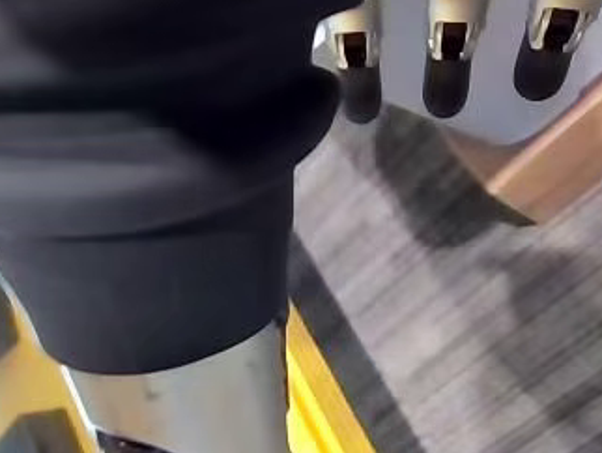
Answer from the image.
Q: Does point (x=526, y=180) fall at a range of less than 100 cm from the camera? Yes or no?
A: yes
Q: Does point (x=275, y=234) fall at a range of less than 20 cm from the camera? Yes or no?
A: yes
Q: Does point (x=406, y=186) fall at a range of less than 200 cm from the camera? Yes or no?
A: yes
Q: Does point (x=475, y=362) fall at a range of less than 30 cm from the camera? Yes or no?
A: no
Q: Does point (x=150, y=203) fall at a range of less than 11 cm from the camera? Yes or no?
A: yes
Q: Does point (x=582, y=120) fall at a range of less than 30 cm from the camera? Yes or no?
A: no
